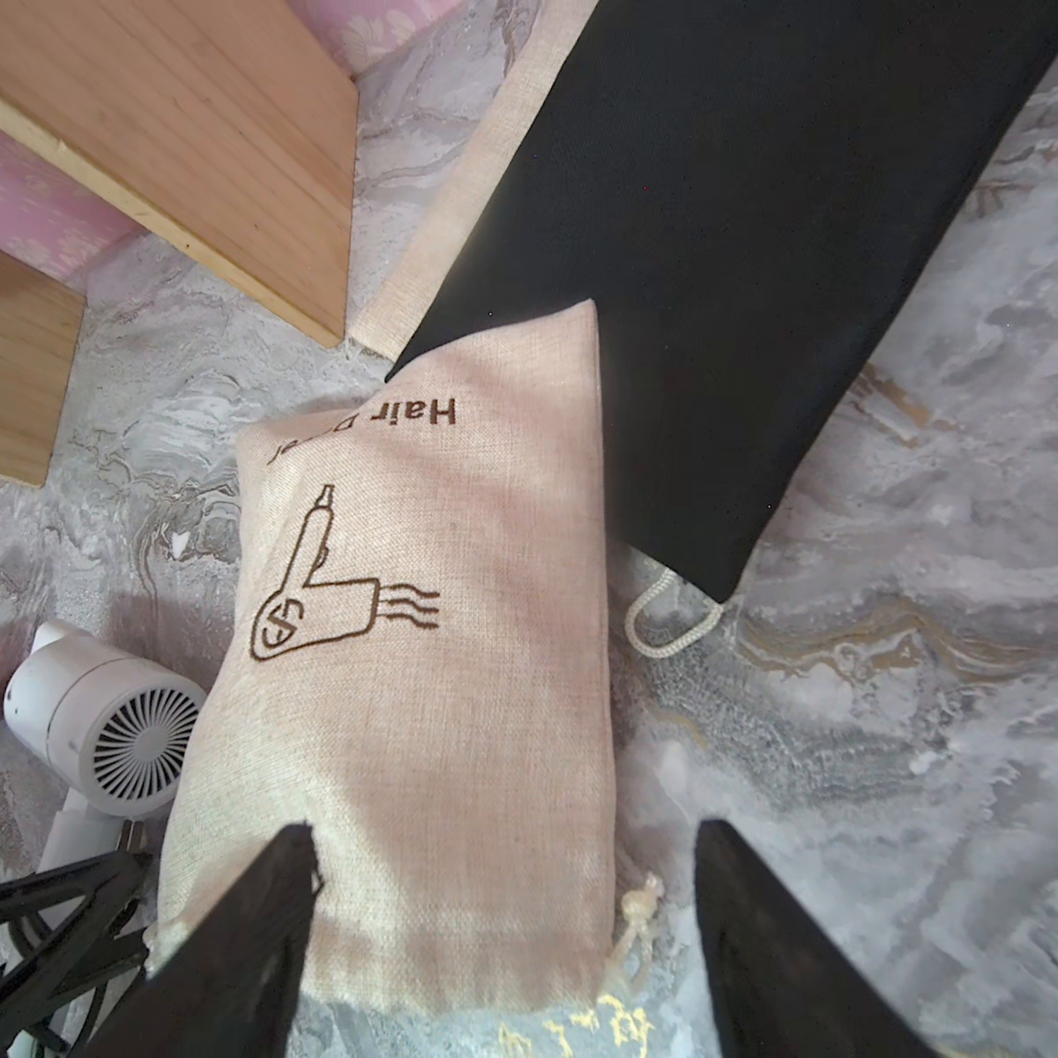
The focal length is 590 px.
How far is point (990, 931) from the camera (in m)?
0.155
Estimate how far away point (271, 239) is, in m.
0.331
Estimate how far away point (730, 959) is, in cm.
8.2
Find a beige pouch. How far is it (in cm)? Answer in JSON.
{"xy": [403, 718], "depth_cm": 17.2}
